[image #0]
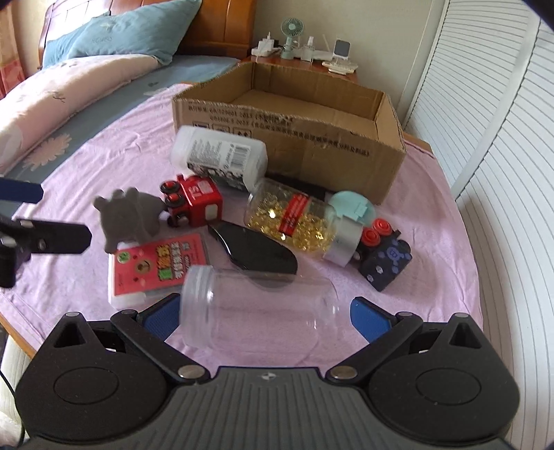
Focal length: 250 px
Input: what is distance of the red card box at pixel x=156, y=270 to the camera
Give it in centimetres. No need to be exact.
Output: ~18 centimetres
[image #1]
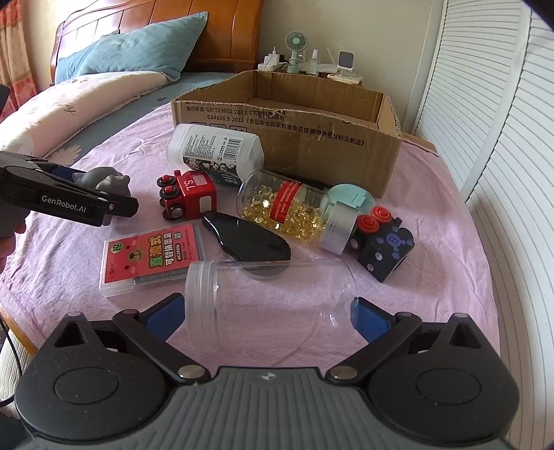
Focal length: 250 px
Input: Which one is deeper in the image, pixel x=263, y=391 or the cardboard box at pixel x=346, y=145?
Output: the cardboard box at pixel x=346, y=145
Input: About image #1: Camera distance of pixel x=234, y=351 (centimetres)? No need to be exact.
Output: ~15 centimetres
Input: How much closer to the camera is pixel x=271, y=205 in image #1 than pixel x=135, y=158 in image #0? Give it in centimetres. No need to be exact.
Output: 10 centimetres
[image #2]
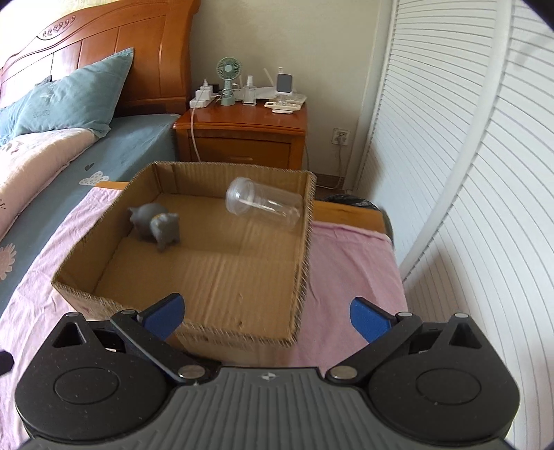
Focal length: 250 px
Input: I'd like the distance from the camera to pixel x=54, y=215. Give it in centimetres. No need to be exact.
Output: ~49 centimetres
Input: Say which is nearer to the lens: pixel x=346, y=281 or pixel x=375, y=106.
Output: pixel x=346, y=281
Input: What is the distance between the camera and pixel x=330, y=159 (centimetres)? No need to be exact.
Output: ~128 centimetres
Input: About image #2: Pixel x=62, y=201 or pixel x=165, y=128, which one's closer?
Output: pixel x=62, y=201
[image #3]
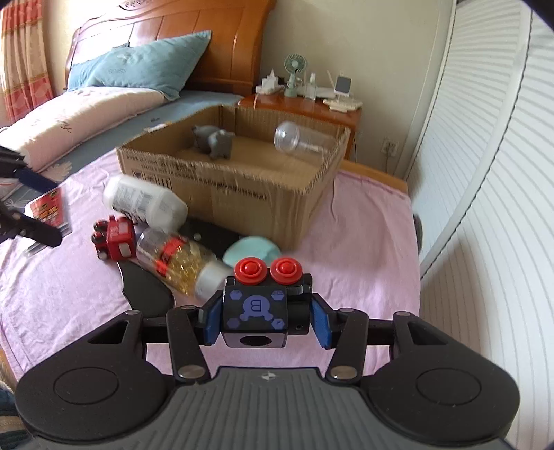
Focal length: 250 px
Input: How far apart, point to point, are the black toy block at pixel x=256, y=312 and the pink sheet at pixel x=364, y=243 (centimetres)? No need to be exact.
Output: ~21 centimetres
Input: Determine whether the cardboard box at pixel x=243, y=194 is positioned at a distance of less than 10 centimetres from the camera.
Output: no
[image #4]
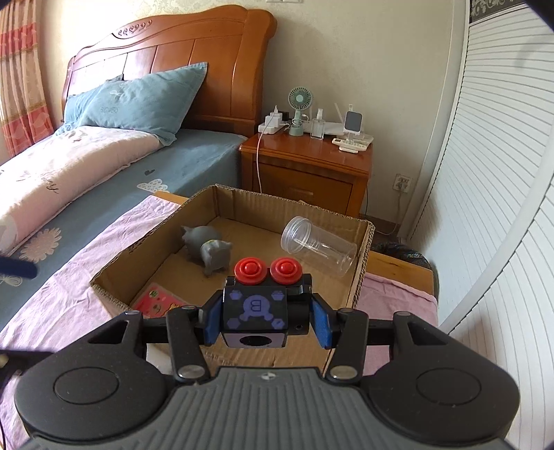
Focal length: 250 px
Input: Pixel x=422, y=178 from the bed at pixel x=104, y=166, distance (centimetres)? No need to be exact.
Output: ~132 centimetres
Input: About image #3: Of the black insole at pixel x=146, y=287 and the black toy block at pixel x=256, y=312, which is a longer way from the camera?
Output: the black insole
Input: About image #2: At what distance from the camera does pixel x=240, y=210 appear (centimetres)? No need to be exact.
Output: ~35 centimetres
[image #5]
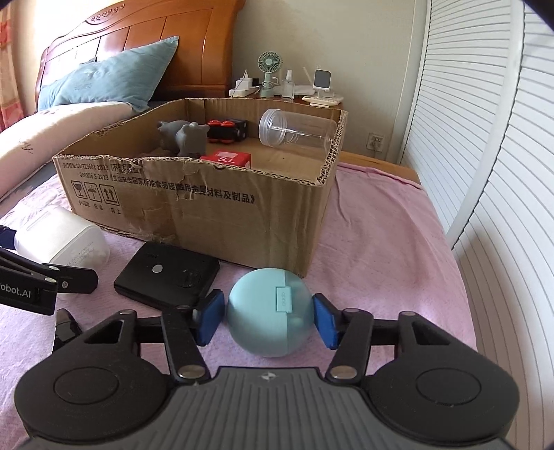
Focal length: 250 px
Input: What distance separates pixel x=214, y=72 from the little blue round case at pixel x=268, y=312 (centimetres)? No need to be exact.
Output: ~112 centimetres
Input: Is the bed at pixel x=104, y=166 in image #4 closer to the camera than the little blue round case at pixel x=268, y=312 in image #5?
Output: no
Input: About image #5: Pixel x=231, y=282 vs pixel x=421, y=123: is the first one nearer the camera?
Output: yes
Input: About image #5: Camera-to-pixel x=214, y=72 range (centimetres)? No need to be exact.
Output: ~92 centimetres
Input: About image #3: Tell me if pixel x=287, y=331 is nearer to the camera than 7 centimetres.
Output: no
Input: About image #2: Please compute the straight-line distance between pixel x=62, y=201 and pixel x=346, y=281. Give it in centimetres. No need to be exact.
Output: ~71 centimetres
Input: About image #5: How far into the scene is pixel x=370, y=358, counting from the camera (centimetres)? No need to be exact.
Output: ~13 centimetres
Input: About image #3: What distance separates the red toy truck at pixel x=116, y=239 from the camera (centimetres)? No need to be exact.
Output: ~23 centimetres
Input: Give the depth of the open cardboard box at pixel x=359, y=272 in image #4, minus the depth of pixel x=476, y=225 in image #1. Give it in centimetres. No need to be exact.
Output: -21 centimetres
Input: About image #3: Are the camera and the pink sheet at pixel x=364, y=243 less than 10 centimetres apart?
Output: no
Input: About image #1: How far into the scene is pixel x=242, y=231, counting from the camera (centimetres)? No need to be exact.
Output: ~20 centimetres
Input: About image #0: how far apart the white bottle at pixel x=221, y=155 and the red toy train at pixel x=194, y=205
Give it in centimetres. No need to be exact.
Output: ~5 centimetres
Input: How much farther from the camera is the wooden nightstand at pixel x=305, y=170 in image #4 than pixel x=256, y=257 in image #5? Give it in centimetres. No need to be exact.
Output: 69 centimetres
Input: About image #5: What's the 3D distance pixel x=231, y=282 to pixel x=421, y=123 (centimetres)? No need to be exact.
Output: ~105 centimetres
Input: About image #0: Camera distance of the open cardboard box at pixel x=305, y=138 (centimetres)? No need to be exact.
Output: ~23 centimetres
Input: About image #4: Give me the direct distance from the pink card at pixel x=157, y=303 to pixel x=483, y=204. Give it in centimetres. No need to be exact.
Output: ~77 centimetres
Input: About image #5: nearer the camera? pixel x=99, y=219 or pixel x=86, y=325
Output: pixel x=86, y=325
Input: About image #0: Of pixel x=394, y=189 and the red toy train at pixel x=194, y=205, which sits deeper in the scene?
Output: pixel x=394, y=189
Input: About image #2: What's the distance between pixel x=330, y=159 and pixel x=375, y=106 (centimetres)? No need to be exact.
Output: ~37 centimetres
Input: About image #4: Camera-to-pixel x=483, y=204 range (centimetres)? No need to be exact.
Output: ~51 centimetres
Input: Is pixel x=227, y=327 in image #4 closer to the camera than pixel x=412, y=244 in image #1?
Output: yes
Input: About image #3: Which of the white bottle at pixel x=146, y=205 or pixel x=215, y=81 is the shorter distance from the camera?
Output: the white bottle at pixel x=146, y=205
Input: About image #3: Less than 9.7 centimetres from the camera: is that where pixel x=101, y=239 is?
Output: no
